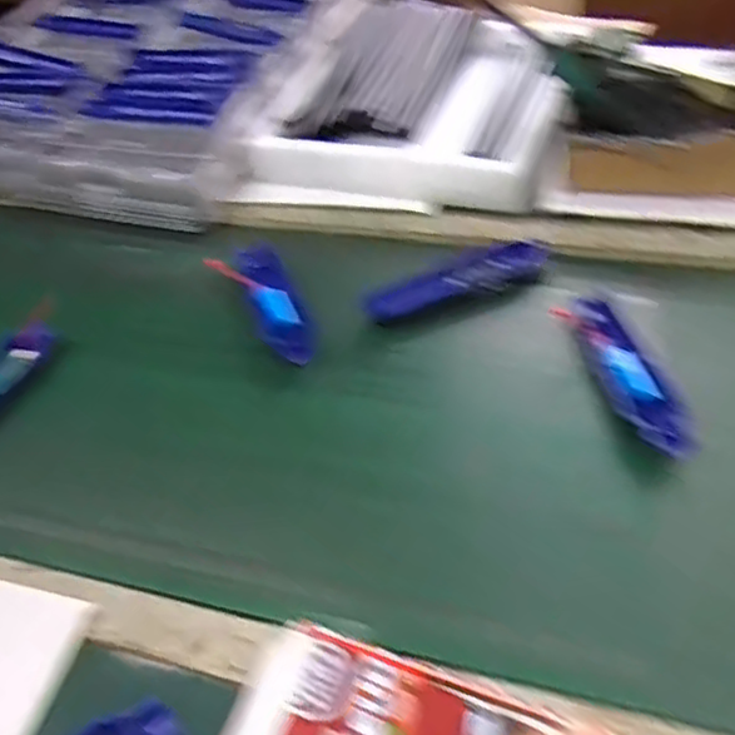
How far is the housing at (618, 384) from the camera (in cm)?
61.6
